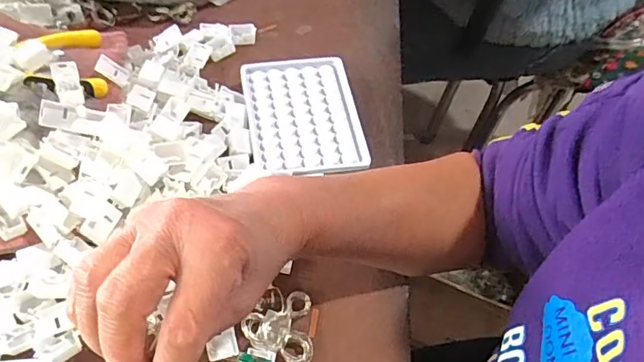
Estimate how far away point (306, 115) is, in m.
0.441
